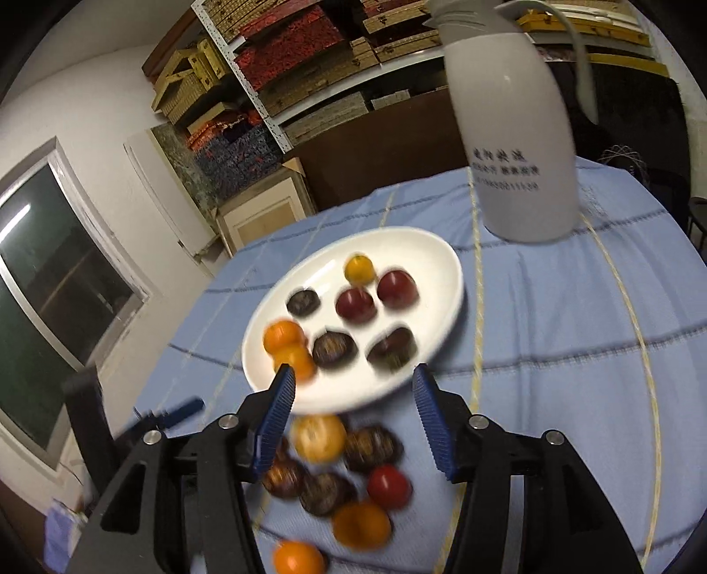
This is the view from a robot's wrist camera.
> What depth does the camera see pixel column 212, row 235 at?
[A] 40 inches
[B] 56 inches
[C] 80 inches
B
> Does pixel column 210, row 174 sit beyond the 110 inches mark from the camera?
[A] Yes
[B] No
B
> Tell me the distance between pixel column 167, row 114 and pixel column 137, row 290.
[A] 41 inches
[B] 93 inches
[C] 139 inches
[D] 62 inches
A
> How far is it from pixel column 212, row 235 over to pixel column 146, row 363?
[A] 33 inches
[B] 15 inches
A
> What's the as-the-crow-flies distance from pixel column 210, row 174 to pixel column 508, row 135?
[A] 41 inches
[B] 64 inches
B
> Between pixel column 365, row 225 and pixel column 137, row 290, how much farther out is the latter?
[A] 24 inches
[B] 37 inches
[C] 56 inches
A
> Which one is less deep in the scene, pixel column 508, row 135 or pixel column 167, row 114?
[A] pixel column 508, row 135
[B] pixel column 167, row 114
A
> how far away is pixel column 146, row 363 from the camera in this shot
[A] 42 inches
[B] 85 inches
A
